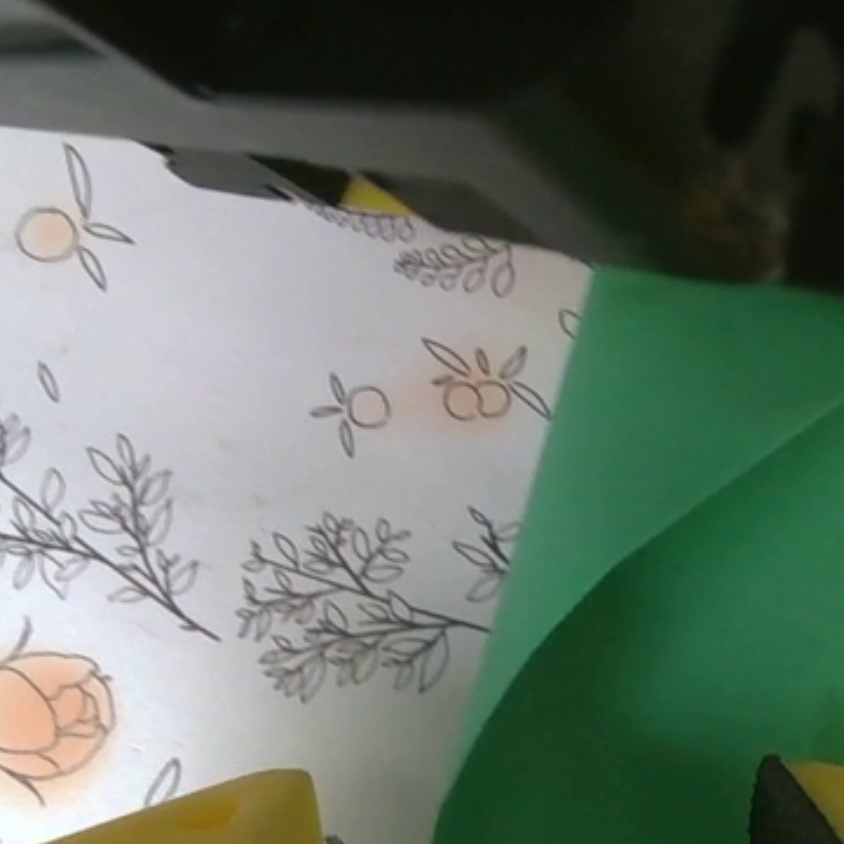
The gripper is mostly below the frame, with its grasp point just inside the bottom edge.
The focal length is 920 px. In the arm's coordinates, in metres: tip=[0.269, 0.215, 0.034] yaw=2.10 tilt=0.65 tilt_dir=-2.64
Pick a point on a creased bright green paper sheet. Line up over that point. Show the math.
Creased bright green paper sheet: at (730, 587)
Spot straight below the gripper: (540, 791)
Error right in the image ≈ 0.021 m
Error up in the image ≈ 0.022 m
Image right, in the arm's axes = (cos(yaw), sin(yaw)) = (cos(2.10), sin(2.10)) = (-0.505, 0.863)
Image up, in the arm's axes = (-sin(yaw), cos(yaw)) = (-0.863, -0.505)
Move = error right · image right + error up · image up = 0.021 · (-0.505, 0.863) + 0.022 · (-0.863, -0.505) = (-0.030, 0.007) m
New position = tip + move = (0.269, 0.215) + (-0.030, 0.007) = (0.239, 0.222) m
Distance to move = √((-0.030)² + 0.007²) = 0.031 m
Already lined up (within 0.02 m)? 0.031 ≥ 0.02, so no
